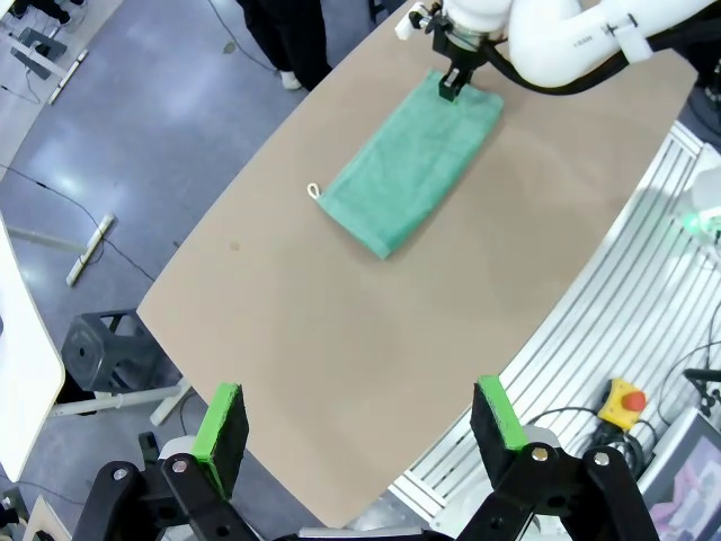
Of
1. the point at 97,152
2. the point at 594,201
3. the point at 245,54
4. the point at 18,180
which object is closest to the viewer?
the point at 594,201

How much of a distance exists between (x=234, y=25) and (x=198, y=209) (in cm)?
112.1

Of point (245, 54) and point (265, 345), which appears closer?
point (265, 345)

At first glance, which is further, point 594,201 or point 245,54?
point 245,54

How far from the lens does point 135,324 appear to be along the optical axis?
5.781ft

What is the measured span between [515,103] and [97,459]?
2453 millimetres

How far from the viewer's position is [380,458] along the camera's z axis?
635 mm

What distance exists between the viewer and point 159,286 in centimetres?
77.3

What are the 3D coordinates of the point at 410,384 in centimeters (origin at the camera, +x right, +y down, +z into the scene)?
(8.2, 17.2, 64.2)

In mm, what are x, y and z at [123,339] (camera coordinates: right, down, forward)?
(-967, 252, 1470)

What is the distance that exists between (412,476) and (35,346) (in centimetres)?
102.6

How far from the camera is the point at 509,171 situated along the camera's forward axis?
65.1 centimetres

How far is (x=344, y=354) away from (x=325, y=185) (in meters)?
0.300

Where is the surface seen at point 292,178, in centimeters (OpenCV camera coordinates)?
(-12.5, -18.4, 73.6)

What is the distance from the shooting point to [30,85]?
98.24 inches

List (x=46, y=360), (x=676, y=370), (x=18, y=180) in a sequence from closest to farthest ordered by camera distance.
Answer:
(x=676, y=370) → (x=46, y=360) → (x=18, y=180)

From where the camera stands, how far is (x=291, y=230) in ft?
2.369

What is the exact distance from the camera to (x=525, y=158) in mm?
647

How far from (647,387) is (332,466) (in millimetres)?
640

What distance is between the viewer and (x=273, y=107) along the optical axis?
1.794 metres

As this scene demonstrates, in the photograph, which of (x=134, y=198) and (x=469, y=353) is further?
(x=134, y=198)

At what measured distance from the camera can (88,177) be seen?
6.709 feet

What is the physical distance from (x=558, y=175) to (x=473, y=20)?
1.030 feet
